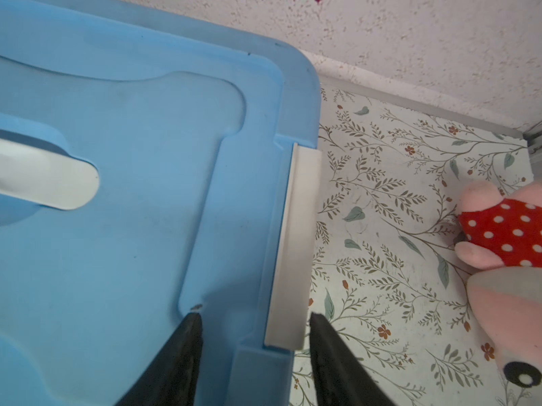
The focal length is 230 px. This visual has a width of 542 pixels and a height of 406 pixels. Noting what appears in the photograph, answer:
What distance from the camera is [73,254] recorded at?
96 millimetres

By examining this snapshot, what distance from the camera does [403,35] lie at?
1.133ft

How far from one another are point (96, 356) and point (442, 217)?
405mm

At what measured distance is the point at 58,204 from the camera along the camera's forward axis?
0.101 m

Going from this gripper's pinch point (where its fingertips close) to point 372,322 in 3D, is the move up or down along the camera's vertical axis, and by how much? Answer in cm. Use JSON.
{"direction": "down", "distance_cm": 8.5}

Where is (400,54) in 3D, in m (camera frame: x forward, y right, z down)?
(0.371, 0.204, -0.221)

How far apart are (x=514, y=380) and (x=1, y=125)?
0.467m

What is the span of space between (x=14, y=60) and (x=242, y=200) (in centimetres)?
15.6

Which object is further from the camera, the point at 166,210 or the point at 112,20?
the point at 112,20

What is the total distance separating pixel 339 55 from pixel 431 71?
14.8 cm

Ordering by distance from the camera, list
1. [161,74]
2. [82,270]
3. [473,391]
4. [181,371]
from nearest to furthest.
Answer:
[181,371] < [82,270] < [161,74] < [473,391]

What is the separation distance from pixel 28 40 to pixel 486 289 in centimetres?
44.6

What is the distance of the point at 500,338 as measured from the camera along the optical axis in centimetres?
26.1

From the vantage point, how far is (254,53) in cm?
13.9

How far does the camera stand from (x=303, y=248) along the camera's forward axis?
107 mm

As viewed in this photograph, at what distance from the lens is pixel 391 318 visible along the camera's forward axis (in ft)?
0.945

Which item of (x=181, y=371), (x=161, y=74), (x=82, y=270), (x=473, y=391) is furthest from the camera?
(x=473, y=391)

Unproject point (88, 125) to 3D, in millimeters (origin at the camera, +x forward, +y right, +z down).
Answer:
(115, -99, -40)

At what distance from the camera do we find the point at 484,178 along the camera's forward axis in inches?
14.68

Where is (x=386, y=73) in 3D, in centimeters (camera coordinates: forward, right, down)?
(40.3, 19.7, -21.0)

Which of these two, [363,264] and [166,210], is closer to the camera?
[166,210]

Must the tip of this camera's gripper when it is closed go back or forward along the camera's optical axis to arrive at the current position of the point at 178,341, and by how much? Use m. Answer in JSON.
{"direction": "back", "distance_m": 0.021}

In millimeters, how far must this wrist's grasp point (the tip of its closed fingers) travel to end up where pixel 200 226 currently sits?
47

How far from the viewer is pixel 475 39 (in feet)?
1.097

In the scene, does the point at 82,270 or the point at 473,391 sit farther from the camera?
the point at 473,391

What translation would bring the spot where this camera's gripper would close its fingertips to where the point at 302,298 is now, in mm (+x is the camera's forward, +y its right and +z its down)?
(5, 21, -10)

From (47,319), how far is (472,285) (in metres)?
0.381
